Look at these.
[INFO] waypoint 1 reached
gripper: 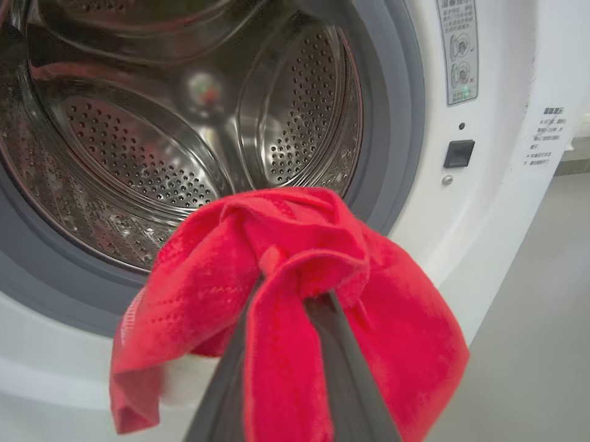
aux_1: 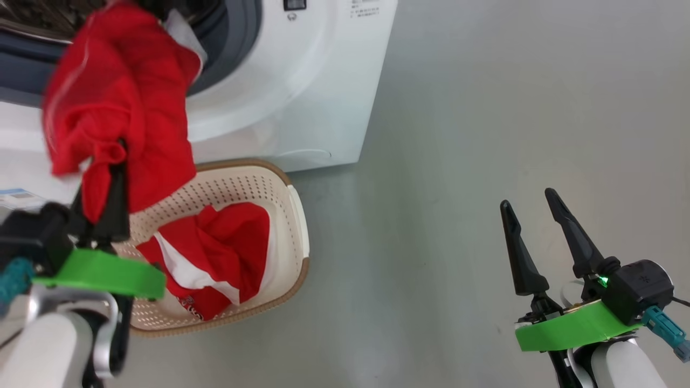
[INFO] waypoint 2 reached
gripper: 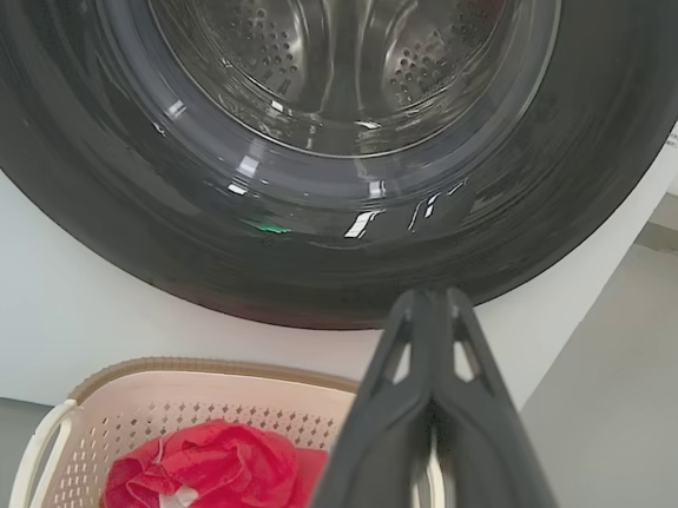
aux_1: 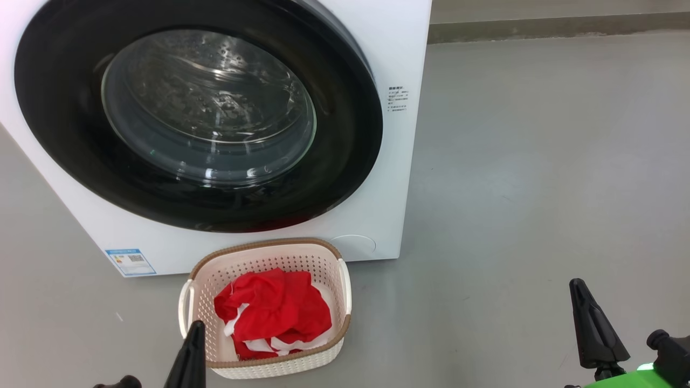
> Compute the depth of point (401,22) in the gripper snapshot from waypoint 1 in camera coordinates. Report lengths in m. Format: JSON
{"value_m": 0.182}
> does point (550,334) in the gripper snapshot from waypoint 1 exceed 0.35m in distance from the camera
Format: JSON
{"value": true}
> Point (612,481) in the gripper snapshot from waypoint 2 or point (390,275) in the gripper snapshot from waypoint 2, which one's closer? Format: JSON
{"value": "point (390,275) in the gripper snapshot from waypoint 2"}
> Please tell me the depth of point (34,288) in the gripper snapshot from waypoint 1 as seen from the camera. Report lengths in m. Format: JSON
{"value_m": 0.216}
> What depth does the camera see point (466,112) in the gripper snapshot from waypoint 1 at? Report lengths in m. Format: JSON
{"value_m": 0.218}
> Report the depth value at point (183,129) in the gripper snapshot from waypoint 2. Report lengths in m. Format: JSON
{"value_m": 0.452}
